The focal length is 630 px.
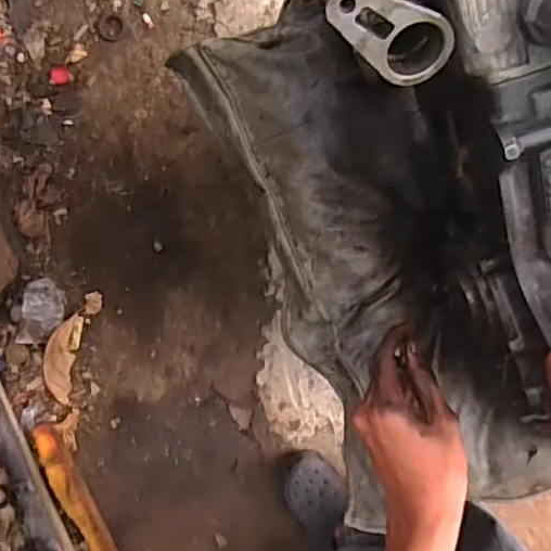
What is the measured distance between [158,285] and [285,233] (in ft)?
1.856

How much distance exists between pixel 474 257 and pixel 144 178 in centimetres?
76.6

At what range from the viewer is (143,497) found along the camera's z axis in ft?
3.585

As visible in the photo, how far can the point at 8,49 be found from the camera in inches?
42.07

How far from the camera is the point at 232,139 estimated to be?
59.0 centimetres

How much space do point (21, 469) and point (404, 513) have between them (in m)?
0.763

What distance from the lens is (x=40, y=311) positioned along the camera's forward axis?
106.0cm

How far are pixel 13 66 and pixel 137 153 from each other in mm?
272

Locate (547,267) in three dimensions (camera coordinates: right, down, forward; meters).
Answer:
(0.164, -0.006, 0.407)

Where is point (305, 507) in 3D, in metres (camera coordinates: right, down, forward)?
(0.045, 0.379, 1.070)

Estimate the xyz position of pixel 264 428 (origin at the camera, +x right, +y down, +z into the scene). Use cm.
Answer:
(-2.3, 26.4, 111.1)

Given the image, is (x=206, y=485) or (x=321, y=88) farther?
(x=206, y=485)

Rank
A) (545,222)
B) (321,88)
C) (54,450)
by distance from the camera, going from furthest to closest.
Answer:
1. (54,450)
2. (321,88)
3. (545,222)

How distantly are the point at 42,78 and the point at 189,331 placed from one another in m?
0.525

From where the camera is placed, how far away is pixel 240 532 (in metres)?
1.118

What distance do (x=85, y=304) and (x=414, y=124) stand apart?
72.0 centimetres

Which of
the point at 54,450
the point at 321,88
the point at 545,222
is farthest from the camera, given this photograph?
the point at 54,450

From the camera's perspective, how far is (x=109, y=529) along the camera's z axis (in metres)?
1.066

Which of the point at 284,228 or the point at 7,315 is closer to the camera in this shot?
the point at 284,228

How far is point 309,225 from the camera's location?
57.5cm

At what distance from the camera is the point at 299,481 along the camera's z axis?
1.067 m

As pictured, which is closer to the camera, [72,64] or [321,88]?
[321,88]

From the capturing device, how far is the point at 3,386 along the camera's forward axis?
41.66 inches
